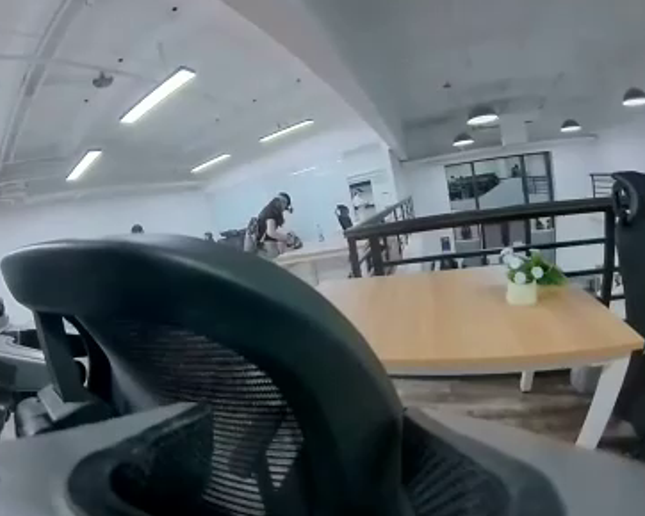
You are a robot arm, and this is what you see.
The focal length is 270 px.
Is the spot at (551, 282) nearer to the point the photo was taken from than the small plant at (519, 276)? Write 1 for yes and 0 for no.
0
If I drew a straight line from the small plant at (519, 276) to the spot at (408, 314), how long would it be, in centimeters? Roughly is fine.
roughly 40 cm
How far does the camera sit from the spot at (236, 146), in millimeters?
About 6081 mm.
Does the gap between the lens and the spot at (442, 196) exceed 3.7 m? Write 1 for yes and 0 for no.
1
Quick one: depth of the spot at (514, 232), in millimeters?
7545 mm from the camera.
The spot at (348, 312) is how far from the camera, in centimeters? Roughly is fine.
It's roughly 110 cm from the lens.
